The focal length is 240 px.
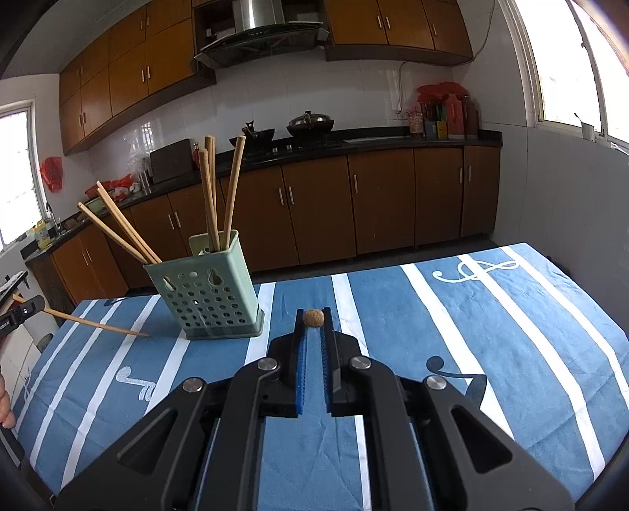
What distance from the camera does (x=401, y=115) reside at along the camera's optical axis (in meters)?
1.68

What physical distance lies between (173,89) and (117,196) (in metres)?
1.09

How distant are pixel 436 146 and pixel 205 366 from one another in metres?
1.58

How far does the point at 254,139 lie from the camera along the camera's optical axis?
4.492 feet

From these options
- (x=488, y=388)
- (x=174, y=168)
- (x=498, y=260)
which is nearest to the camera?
(x=488, y=388)

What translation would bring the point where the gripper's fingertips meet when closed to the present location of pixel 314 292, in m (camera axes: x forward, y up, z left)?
(0.279, -0.026, 0.000)

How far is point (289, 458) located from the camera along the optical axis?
173 mm

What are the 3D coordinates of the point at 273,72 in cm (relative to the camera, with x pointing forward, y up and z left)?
(148.9, 142.8, 31.9)

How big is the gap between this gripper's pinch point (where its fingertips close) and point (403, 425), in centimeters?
9.0

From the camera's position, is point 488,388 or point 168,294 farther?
point 168,294

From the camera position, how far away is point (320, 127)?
4.597 ft

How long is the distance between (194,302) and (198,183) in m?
1.26

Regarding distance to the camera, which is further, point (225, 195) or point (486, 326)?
point (225, 195)

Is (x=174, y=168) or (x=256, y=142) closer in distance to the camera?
(x=256, y=142)

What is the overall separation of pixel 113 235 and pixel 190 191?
1292mm

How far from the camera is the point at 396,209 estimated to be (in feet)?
4.82

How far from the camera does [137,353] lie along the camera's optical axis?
0.31 metres

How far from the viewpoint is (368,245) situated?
158.9 cm

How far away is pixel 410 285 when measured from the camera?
38.8cm

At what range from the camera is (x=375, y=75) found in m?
1.52

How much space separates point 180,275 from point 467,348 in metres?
0.38

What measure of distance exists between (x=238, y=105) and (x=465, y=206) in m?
1.88

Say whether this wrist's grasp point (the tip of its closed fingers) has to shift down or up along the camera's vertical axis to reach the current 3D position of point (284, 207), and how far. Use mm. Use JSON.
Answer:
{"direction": "up", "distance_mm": 323}

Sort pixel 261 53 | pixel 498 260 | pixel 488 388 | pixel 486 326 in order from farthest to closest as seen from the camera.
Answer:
1. pixel 261 53
2. pixel 498 260
3. pixel 486 326
4. pixel 488 388

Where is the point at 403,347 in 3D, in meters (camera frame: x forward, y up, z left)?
(0.280, -0.118, -0.114)

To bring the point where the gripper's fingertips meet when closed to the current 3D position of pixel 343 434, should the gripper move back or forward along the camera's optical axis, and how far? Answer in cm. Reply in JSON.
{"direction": "forward", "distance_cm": 6.3}

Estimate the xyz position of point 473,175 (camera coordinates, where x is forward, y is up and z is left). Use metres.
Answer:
(1.343, 0.552, -1.099)
